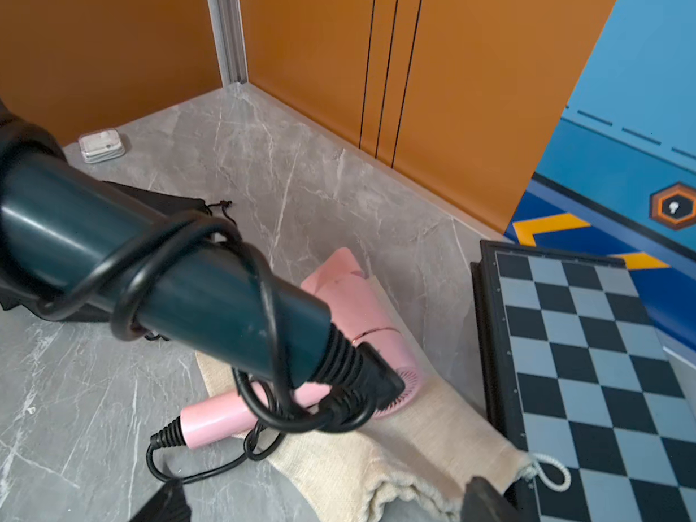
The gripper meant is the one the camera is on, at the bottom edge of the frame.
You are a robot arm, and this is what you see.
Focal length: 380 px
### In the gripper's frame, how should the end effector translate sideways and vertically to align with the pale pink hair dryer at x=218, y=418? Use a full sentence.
To line the gripper up with the pale pink hair dryer at x=218, y=418 in its own frame, it should move 87 millimeters left and 139 millimeters down.

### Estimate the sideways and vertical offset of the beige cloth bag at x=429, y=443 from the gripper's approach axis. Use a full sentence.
To line the gripper up with the beige cloth bag at x=429, y=443 in its own frame, it should move 87 millimeters right and 171 millimeters down.

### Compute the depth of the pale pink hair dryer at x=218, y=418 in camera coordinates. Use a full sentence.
The pale pink hair dryer at x=218, y=418 has a depth from the camera of 305 millimeters.

